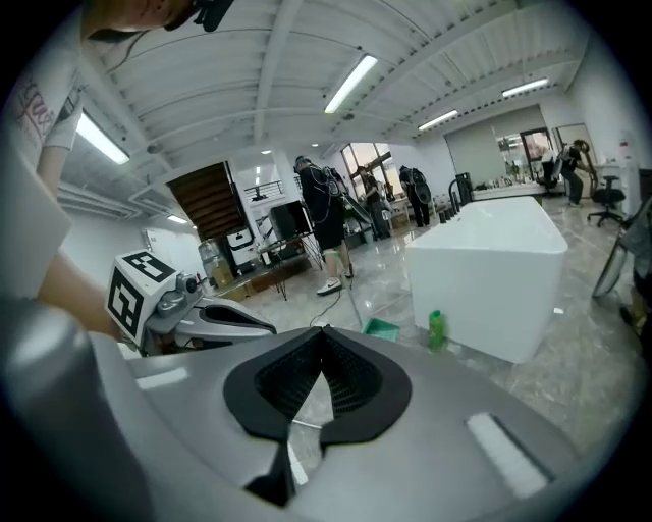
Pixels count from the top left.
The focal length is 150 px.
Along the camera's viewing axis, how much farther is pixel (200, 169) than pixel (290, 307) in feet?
2.1
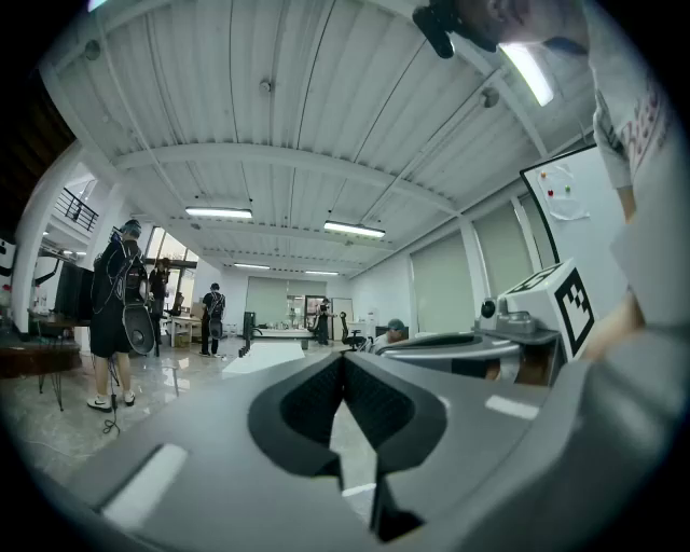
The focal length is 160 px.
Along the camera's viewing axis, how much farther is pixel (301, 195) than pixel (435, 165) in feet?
2.2
